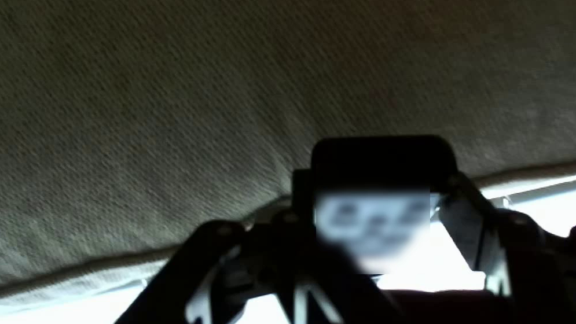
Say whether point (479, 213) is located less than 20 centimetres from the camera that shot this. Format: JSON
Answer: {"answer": true}
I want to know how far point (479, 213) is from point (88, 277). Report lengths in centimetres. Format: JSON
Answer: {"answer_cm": 24}
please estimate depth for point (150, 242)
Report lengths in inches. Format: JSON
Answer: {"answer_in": 10}
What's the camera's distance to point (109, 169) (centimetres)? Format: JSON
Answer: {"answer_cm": 22}
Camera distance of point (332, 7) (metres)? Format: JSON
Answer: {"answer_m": 0.19}
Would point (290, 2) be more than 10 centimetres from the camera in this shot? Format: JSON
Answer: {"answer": true}
